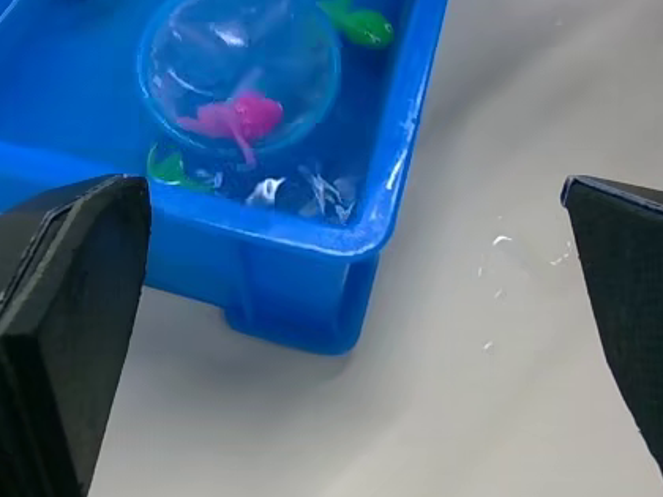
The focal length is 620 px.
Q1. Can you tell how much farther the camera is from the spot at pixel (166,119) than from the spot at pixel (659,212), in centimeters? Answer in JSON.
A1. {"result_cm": 14.5}

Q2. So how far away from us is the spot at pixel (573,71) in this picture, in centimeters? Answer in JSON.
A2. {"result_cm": 29.6}

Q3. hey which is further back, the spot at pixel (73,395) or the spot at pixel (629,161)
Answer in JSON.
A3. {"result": "spot at pixel (629,161)"}

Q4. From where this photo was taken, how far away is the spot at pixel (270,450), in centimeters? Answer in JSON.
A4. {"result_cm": 20.3}

